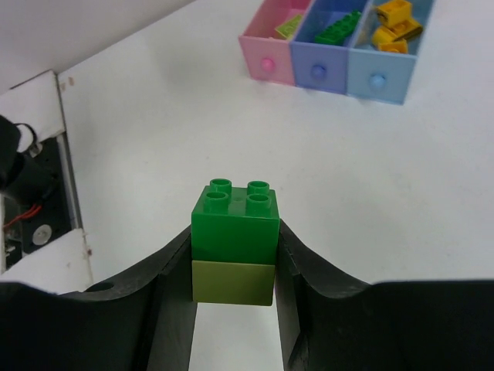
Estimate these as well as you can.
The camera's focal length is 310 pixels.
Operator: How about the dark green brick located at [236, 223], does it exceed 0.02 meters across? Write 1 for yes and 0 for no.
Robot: 1
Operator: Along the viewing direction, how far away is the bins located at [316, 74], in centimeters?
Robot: Maybe 39 centimeters.
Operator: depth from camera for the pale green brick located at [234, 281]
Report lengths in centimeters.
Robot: I'd say 12 centimeters.
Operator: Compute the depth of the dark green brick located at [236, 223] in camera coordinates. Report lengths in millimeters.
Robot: I'd estimate 110 millimeters.
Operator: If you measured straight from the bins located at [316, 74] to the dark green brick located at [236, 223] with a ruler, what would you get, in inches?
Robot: 13 inches
